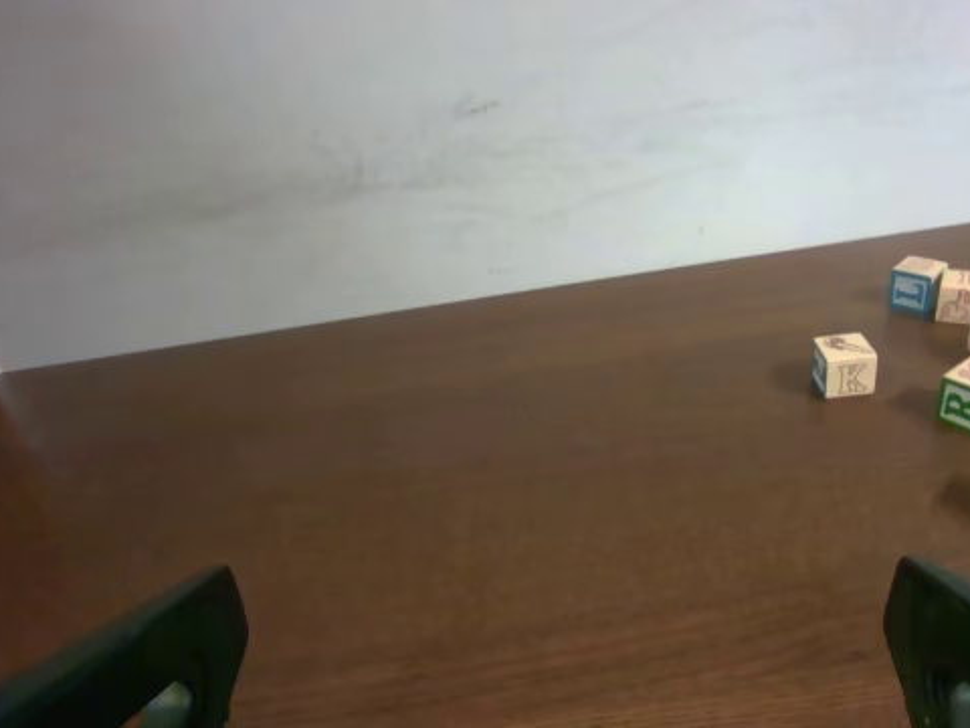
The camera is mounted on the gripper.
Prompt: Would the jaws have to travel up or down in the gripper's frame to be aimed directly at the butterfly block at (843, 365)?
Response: down

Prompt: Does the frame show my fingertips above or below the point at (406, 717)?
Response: above

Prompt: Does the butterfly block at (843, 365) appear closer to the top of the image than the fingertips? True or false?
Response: true

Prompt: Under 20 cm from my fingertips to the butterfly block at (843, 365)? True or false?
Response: false

